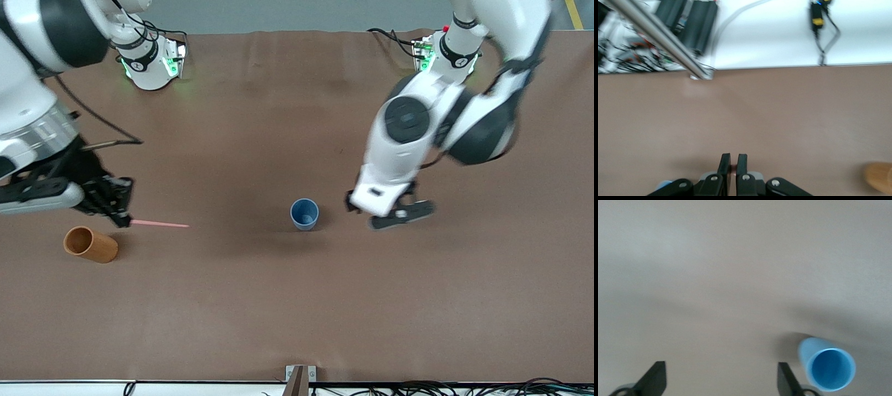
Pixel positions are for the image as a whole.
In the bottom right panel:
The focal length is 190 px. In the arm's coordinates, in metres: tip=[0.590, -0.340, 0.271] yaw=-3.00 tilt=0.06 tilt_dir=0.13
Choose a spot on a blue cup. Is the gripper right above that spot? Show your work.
Blue cup: at (828, 364)
Spot straight below the gripper: (737, 318)
Gap right in the image ~ 0.183 m
Gap up in the image ~ -0.087 m
Image right, in the arm's axes = (cos(yaw), sin(yaw)) = (cos(-3.00), sin(-3.00)) = (-0.990, -0.141)
Image up, in the arm's axes = (-sin(yaw), cos(yaw)) = (0.141, -0.990)
Move = gap right * image right + gap up * image up = 0.183 * (-0.990, -0.141) + (-0.087) * (0.141, -0.990) = (-0.193, 0.060) m
Goal = tip + move = (0.590, -0.340) + (-0.193, 0.060) = (0.397, -0.280) m
Length of the move = sqrt((-0.193)**2 + 0.060**2) = 0.202 m
Lined up (within 0.02 m)? 0.202 >= 0.02, so no
